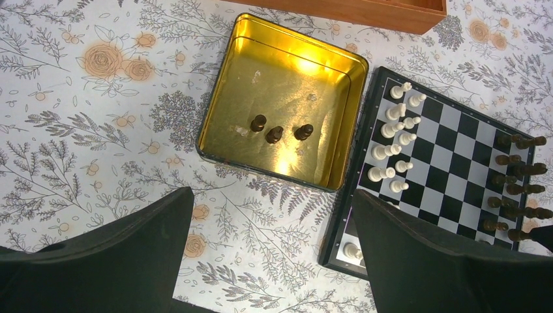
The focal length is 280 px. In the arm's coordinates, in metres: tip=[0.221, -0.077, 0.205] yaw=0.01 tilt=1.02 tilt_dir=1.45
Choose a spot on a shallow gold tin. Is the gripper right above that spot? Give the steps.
Shallow gold tin: at (291, 78)
Where the gripper would land: (241, 196)
Gap right in the image ≈ 0.062 m
Gap up in the image ≈ 0.155 m
Image right, in the arm's axes = (cos(yaw), sin(yaw)) = (cos(0.01), sin(0.01)) = (1.000, 0.010)
Image up, in the arm's axes = (-sin(yaw), cos(yaw)) = (-0.010, 1.000)
Move = gap right × image right + gap up × image up = 0.062 × (1.000, 0.010) + 0.155 × (-0.010, 1.000) = (0.060, 0.156) m
New position = tip + move = (0.221, -0.077) + (0.060, 0.156) = (0.281, 0.079) m
Length of the move = √(0.060² + 0.156²) = 0.167 m
Lined up (within 0.02 m)? 0.167 ≥ 0.02, so no
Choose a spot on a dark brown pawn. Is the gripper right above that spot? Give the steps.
Dark brown pawn: at (304, 132)
Where the gripper would land: (241, 196)
Gap right in the image ≈ 0.069 m
Gap up in the image ≈ 0.076 m
Image right, in the arm's axes = (cos(yaw), sin(yaw)) = (cos(0.01), sin(0.01)) = (1.000, 0.010)
Image up, in the arm's axes = (-sin(yaw), cos(yaw)) = (-0.010, 1.000)
Move = gap right × image right + gap up × image up = 0.069 × (1.000, 0.010) + 0.076 × (-0.010, 1.000) = (0.068, 0.077) m
New position = tip + move = (0.221, -0.077) + (0.068, 0.077) = (0.289, 0.000) m
Length of the move = √(0.068² + 0.077²) = 0.103 m
Lined up (within 0.02 m)? 0.103 ≥ 0.02, so no
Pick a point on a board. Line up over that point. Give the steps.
Board: at (452, 152)
Where the gripper would land: (241, 196)
Gap right in the image ≈ 0.295 m
Gap up in the image ≈ 0.062 m
Image right, in the arm's axes = (cos(yaw), sin(yaw)) = (cos(0.01), sin(0.01)) = (1.000, 0.010)
Image up, in the arm's axes = (-sin(yaw), cos(yaw)) = (-0.010, 1.000)
Move = gap right × image right + gap up × image up = 0.295 × (1.000, 0.010) + 0.062 × (-0.010, 1.000) = (0.294, 0.065) m
New position = tip + move = (0.221, -0.077) + (0.294, 0.065) = (0.515, -0.012) m
Length of the move = √(0.294² + 0.065²) = 0.301 m
Lined up before moving (within 0.02 m)? 0.301 ≥ 0.02, so no
